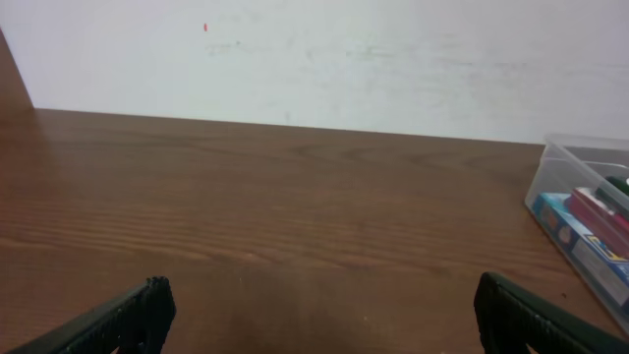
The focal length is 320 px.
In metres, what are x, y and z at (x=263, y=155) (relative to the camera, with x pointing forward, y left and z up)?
(0.515, 0.086, 0.035)

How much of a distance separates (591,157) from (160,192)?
21.86 inches

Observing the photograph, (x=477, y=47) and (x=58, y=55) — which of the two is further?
(x=58, y=55)

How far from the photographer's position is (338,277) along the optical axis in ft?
1.022

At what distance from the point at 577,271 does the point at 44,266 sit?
538 millimetres

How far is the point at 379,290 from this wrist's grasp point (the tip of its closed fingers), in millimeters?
226

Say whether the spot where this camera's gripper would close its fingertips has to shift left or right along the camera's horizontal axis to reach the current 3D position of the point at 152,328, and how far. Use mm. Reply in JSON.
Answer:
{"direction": "left", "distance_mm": 43}

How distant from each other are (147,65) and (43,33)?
17.7cm

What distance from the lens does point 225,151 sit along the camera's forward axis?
517mm

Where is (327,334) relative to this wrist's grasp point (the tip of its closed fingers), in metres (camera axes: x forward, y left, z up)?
(0.164, -0.009, -0.094)

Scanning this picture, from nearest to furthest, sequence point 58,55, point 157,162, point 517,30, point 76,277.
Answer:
point 76,277
point 157,162
point 517,30
point 58,55

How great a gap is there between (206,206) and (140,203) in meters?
0.082

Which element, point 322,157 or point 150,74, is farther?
point 150,74

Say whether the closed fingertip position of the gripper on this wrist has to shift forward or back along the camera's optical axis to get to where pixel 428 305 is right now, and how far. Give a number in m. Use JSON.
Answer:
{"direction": "forward", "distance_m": 0.195}

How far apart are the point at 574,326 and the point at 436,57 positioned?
0.553 metres

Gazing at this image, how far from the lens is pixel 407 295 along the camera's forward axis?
0.299 m

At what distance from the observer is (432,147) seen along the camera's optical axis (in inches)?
22.82

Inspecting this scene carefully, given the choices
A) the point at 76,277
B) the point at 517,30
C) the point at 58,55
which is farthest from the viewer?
the point at 58,55

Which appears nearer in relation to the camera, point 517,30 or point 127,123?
point 517,30

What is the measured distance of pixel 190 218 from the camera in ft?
1.221

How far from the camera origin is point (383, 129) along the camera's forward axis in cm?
61.5

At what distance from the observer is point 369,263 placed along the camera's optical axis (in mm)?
331

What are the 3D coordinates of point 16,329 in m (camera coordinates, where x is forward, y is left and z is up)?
(0.247, 0.235, -0.118)

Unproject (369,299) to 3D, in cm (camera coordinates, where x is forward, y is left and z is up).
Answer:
(29.2, -4.7, -11.2)

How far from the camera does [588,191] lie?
33.2 centimetres

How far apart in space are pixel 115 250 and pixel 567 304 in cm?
44.7

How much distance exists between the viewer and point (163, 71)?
573 millimetres
